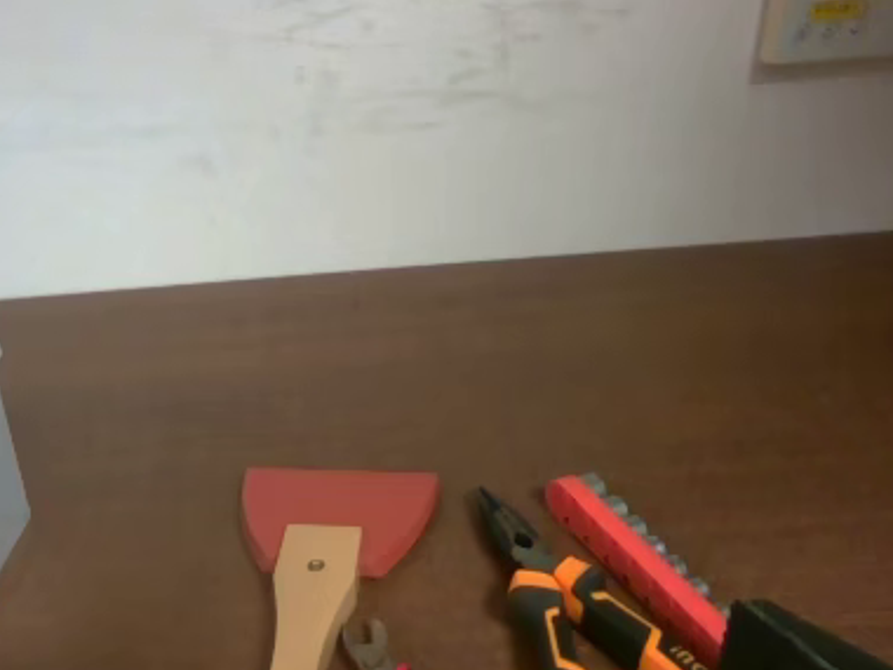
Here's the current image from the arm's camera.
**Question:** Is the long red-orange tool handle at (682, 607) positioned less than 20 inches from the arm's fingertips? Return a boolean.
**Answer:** true

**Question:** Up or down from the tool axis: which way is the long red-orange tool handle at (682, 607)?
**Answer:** down

